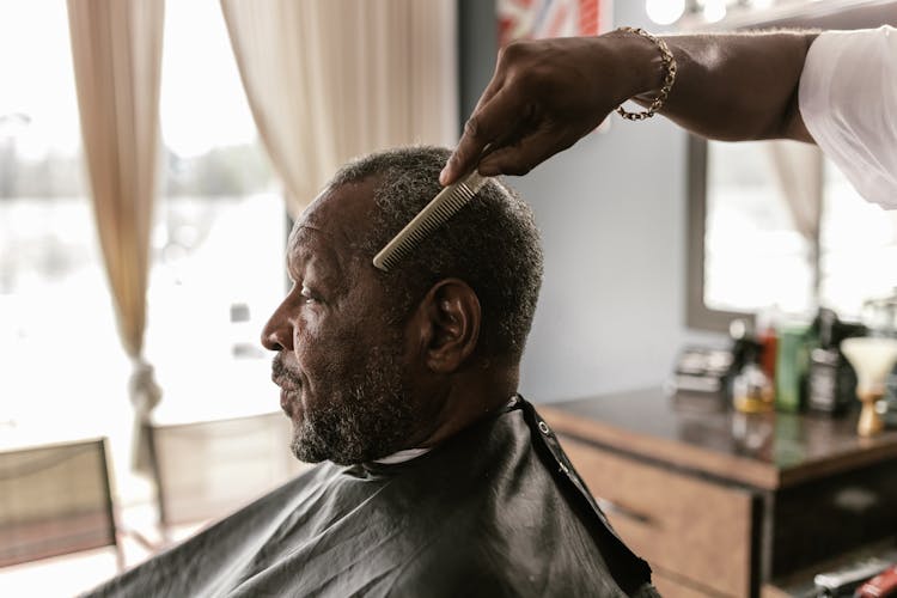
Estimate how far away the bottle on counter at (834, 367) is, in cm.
210.7
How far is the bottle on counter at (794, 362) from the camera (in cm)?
218.2
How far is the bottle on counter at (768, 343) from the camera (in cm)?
228.9
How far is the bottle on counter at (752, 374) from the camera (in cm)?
221.5
